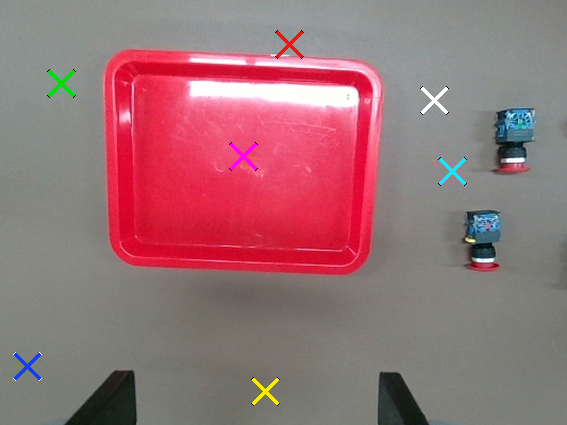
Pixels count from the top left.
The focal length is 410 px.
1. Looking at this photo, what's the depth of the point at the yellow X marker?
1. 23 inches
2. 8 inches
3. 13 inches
1.
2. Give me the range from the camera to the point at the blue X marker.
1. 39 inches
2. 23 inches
2.
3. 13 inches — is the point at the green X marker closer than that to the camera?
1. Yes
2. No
2.
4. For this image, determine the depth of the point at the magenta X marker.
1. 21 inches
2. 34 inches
1.
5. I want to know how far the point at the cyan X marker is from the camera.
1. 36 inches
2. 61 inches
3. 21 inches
3.
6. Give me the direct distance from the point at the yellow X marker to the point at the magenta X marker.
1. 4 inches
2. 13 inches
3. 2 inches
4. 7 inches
2.
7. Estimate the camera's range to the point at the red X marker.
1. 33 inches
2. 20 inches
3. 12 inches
2.
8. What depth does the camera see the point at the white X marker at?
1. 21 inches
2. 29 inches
1.
